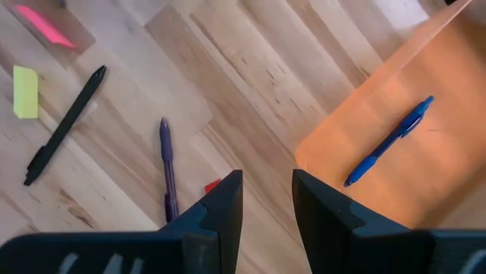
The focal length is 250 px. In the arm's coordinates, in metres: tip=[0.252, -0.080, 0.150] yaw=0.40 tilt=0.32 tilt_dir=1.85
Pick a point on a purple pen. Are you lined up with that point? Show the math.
Purple pen: at (168, 167)
Going straight down, the gripper lands at: (251, 148)
Offset right in the picture ≈ -0.089 m
Offset up in the picture ≈ -0.020 m
Picture right, in the arm's axes = (cos(yaw), sin(yaw)) = (cos(0.40), sin(0.40)) = (0.921, 0.389)
Picture up, in the arm's axes = (-sin(yaw), cos(yaw)) = (-0.389, 0.921)
Move = offset right * picture right + offset up * picture up = -0.089 * (0.921, 0.389) + (-0.020) * (-0.389, 0.921) = (-0.074, -0.053) m
New position = tip + move = (0.252, -0.080) + (-0.074, -0.053) = (0.178, -0.133) m
Distance to move = sqrt((-0.074)^2 + (-0.053)^2) = 0.091 m
Lined up (within 0.02 m)? 0.091 >= 0.02, so no
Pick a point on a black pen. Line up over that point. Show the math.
Black pen: at (64, 125)
Going straight down, the gripper lands at: (251, 148)
Offset right in the picture ≈ -0.192 m
Offset up in the picture ≈ 0.025 m
Picture right, in the arm's axes = (cos(yaw), sin(yaw)) = (cos(0.40), sin(0.40)) = (0.921, 0.389)
Picture up, in the arm's axes = (-sin(yaw), cos(yaw)) = (-0.389, 0.921)
Move = offset right * picture right + offset up * picture up = -0.192 * (0.921, 0.389) + 0.025 * (-0.389, 0.921) = (-0.187, -0.052) m
New position = tip + move = (0.252, -0.080) + (-0.187, -0.052) = (0.065, -0.132) m
Distance to move = sqrt((-0.187)^2 + (-0.052)^2) = 0.194 m
Lined up before the move (within 0.02 m)? 0.194 >= 0.02, so no
